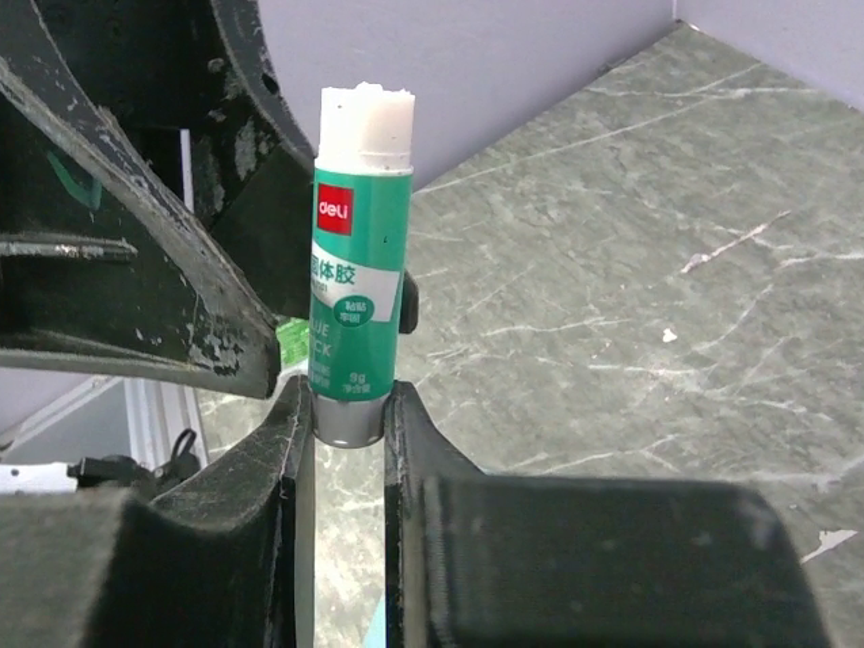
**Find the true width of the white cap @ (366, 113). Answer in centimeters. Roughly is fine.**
It's about 2 centimeters across.

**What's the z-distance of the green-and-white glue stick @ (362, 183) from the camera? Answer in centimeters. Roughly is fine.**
About 11 centimeters from the camera.

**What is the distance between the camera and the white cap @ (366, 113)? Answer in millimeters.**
Estimated at 107 millimeters.

